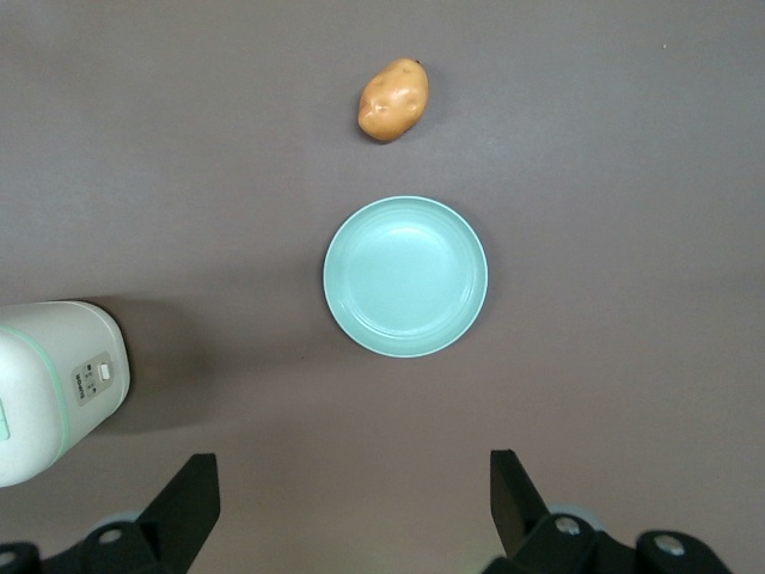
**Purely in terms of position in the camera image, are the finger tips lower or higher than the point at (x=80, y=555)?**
higher

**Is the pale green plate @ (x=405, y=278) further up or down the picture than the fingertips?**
up

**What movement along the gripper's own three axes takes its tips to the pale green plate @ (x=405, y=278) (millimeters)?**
right: 30, up: 11, forward: 425

